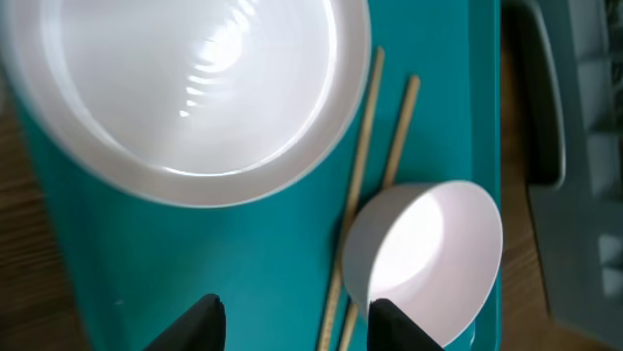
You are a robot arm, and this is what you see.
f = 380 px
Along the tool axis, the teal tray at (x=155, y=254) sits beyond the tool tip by 4.6 in.
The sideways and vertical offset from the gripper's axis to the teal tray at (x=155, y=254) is 3.4 in to the left and 2.8 in down.
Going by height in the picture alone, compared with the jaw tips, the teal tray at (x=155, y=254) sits higher.
